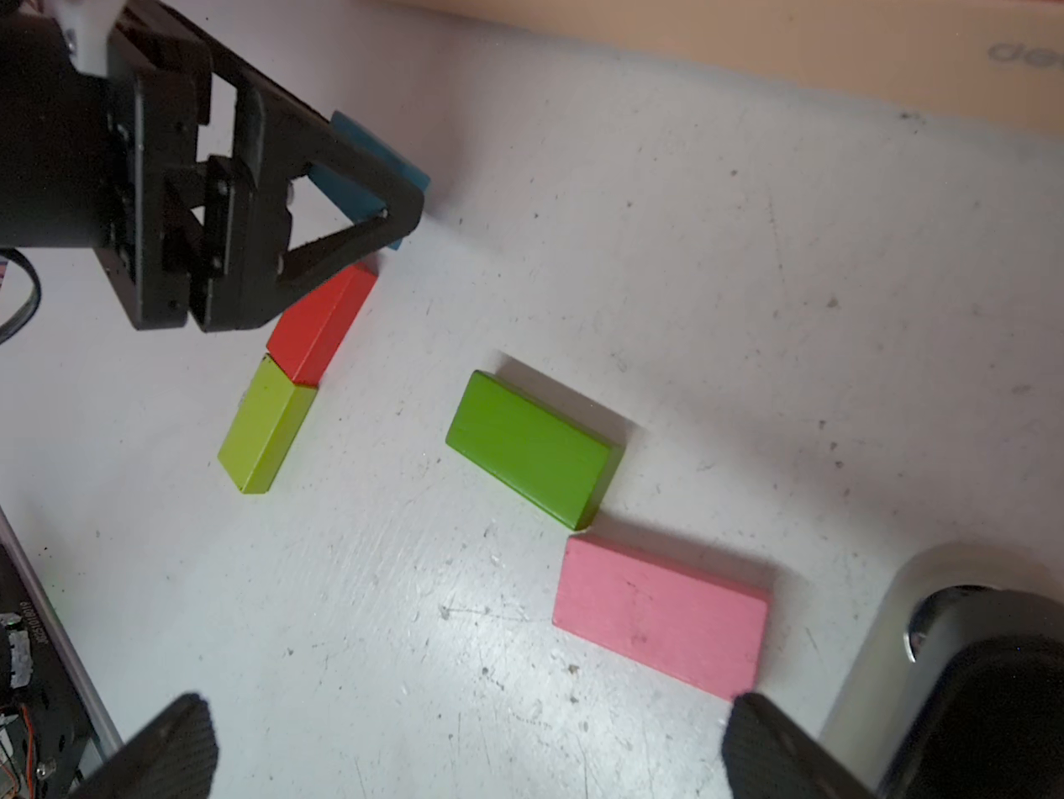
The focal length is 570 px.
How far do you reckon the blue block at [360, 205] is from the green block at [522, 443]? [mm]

Just about 104 millimetres.

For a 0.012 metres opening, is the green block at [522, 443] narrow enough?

No.

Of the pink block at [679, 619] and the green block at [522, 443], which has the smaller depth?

The pink block, it seems.

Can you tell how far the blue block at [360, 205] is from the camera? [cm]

21.4 centimetres, roughly.

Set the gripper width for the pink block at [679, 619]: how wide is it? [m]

Best guess: 0.030 metres.

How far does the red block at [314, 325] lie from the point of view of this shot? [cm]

Roughly 26.3 centimetres.

